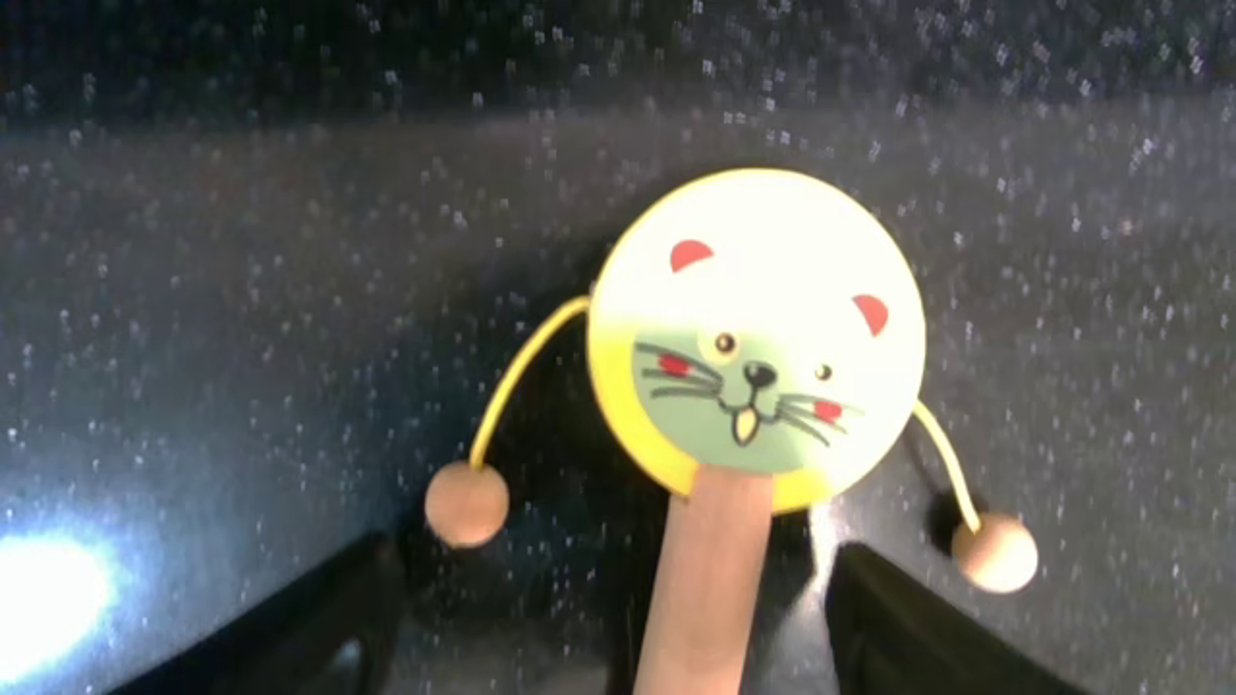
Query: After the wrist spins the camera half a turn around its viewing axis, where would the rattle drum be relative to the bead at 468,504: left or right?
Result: left
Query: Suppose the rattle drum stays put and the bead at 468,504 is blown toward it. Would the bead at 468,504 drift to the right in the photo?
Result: yes
